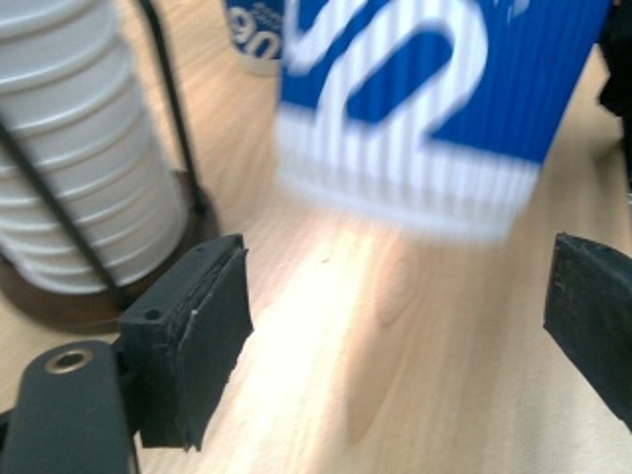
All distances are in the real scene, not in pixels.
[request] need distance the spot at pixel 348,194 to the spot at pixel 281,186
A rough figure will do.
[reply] Roughly 0.19 m.
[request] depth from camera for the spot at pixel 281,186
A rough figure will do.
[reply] Roughly 0.27 m.
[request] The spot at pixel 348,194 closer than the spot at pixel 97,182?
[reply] Yes.
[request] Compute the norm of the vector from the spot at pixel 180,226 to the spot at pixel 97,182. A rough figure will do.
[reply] Roughly 0.06 m.
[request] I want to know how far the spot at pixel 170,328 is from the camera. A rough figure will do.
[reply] Roughly 0.07 m.
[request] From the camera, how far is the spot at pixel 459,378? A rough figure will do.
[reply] Roughly 0.19 m.
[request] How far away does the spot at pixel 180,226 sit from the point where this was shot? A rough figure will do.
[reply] Roughly 0.23 m.
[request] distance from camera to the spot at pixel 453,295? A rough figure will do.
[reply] Roughly 0.22 m.
